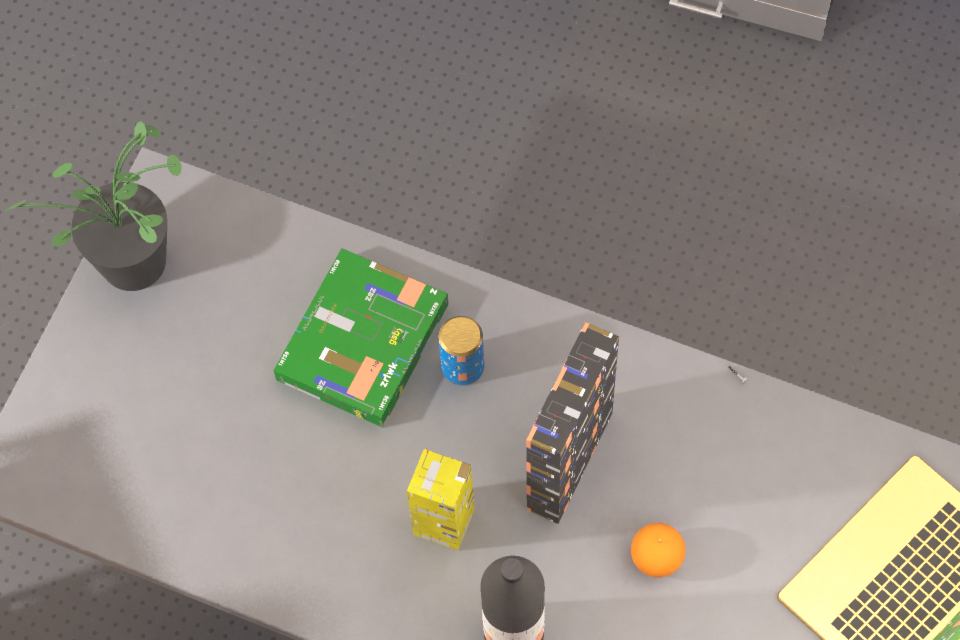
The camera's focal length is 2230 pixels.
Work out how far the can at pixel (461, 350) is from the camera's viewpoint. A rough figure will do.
3.3 m

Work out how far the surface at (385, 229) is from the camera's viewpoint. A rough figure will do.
4.3 m

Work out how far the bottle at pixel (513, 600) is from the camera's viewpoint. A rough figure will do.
3.0 m

